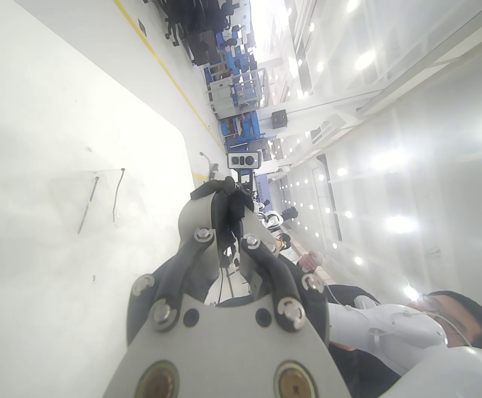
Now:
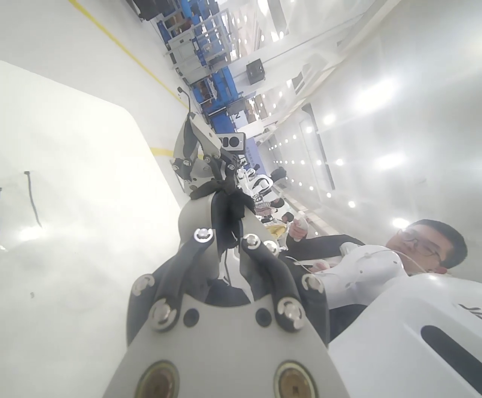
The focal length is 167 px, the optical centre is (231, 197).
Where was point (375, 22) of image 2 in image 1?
[391, 99]
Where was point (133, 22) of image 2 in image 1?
[186, 65]
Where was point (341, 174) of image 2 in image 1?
[349, 227]
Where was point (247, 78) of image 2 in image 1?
[271, 123]
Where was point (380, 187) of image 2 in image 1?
[390, 248]
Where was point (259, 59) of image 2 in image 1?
[284, 110]
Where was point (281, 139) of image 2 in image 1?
[292, 181]
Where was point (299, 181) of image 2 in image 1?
[305, 225]
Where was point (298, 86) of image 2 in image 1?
[315, 138]
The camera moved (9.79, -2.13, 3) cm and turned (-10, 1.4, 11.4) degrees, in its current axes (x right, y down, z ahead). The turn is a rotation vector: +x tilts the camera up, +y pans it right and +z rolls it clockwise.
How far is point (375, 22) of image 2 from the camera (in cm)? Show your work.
Same point in image 1: (391, 99)
Lens distortion: small
Without the rotation = (391, 99) rotated by (10, -1.4, -11.4) degrees = (378, 23)
Shift in x = 378 − 375 = 3 px, too small to triangulate
Depth by eye ≈ 336.5 cm
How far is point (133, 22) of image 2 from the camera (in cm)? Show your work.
Same point in image 1: (186, 65)
Lens distortion: small
Without the rotation = (186, 65) rotated by (10, -1.4, -11.4) degrees = (140, 23)
Shift in x = 140 − 133 = 7 px, too small to triangulate
Depth by eye ≈ 284.8 cm
